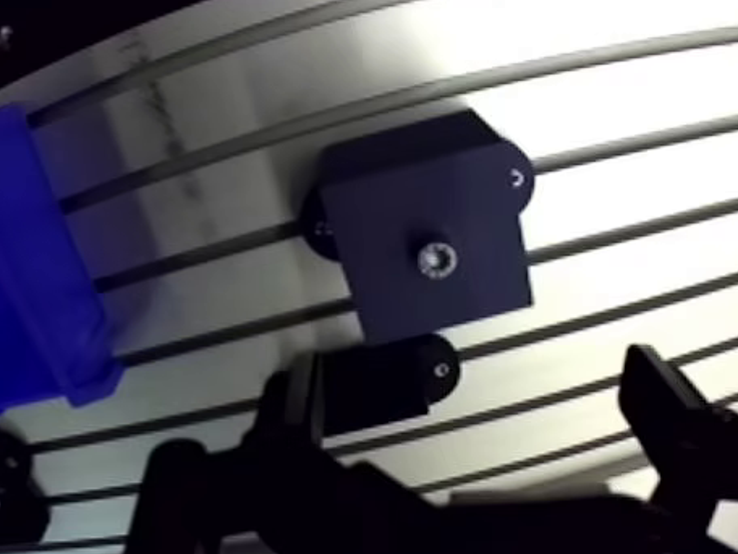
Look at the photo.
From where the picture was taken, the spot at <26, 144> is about 0.280 m away.
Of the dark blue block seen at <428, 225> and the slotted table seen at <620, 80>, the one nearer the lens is the dark blue block.
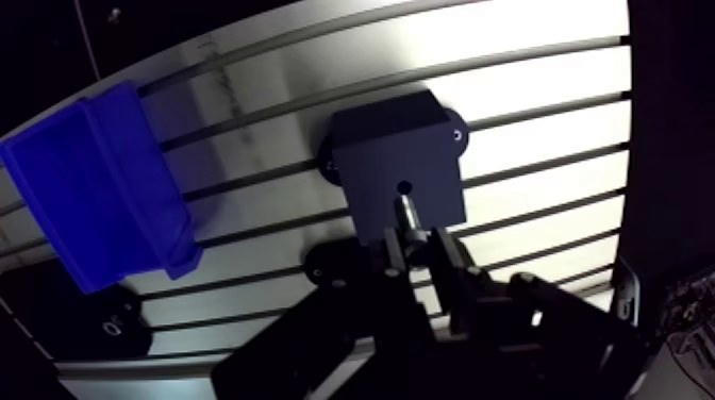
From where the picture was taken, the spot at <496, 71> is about 0.282 m away.
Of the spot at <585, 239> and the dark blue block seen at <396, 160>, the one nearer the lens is the dark blue block seen at <396, 160>.
